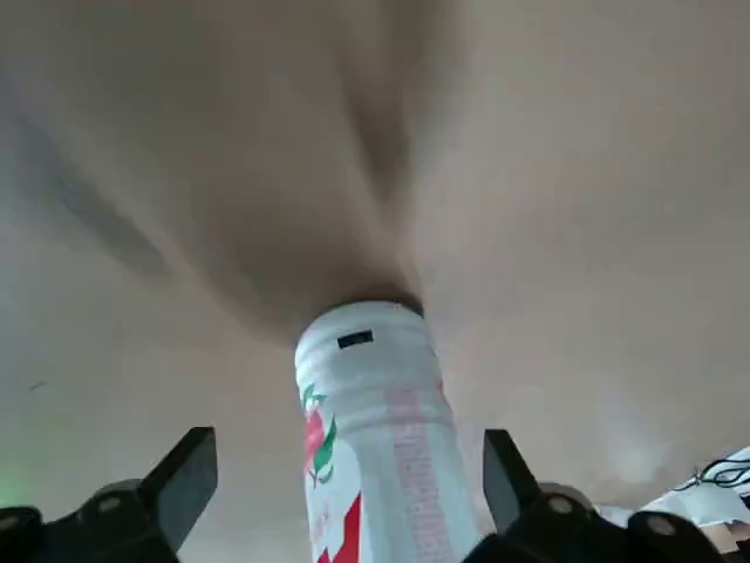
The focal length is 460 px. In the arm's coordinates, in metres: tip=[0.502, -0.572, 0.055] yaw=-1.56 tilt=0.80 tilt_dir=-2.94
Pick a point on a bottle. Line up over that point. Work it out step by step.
Bottle: at (382, 445)
Spot straight below the gripper: (334, 317)
Offset right in the picture ≈ 0.009 m
Offset up in the picture ≈ -0.004 m
Picture right, in the arm's axes = (cos(yaw), sin(yaw)) = (cos(-1.56), sin(-1.56)) = (0.011, -1.000)
Picture up, in the arm's axes = (-sin(yaw), cos(yaw)) = (1.000, 0.011)
Move = offset right * picture right + offset up * picture up = 0.009 * (0.011, -1.000) + (-0.004) * (1.000, 0.011) = (-0.004, -0.009) m
Target = tip + move = (0.502, -0.572) + (-0.004, -0.009) = (0.498, -0.581) m
Length of the move = sqrt((-0.004)^2 + (-0.009)^2) = 0.010 m
Lined up to begin with (within 0.02 m)? 0.010 < 0.02, so yes
